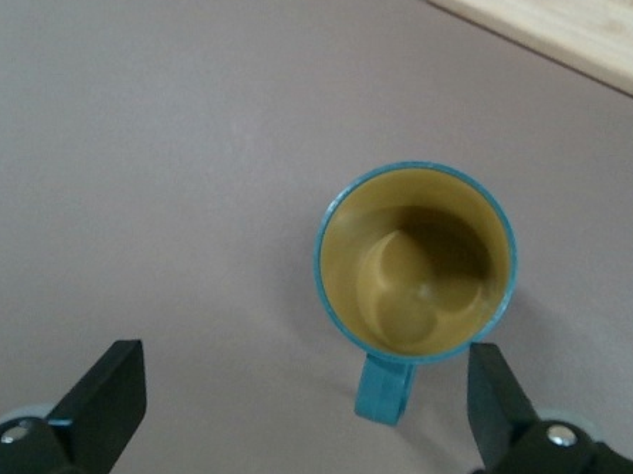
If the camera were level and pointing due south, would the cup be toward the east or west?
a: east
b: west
b
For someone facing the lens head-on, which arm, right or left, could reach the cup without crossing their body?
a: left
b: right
a
